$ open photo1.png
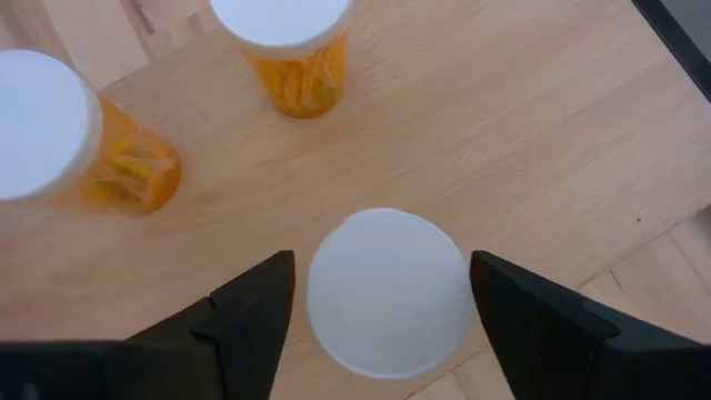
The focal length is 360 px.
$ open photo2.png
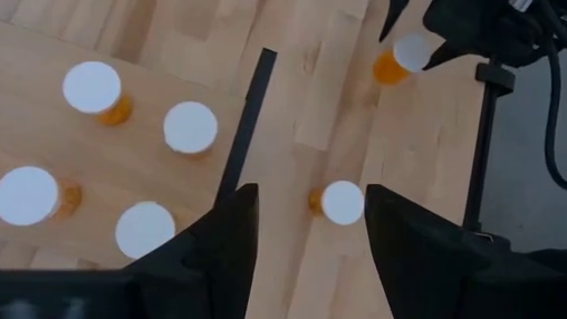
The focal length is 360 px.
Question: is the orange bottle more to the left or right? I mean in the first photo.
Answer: left

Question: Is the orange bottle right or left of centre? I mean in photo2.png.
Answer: right

